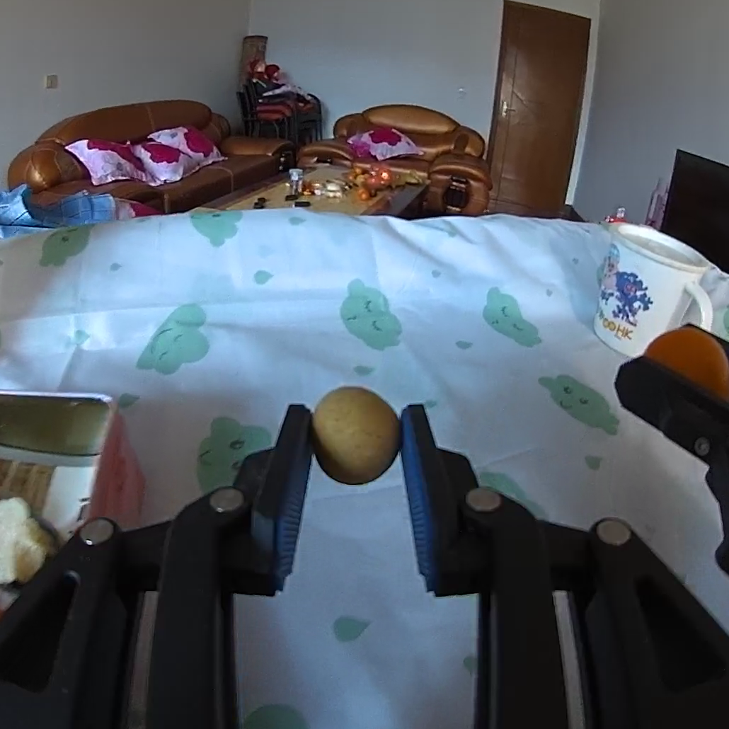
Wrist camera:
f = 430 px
Of the small yellow-brown fruit @ (x=354, y=424) and the white cloth @ (x=468, y=318), the one farther from the camera is the white cloth.
The width across the small yellow-brown fruit @ (x=354, y=424) works out to 2.2 centimeters.
Looking through the camera, the small orange fruit @ (x=688, y=350) is about 10.9 centimeters away.
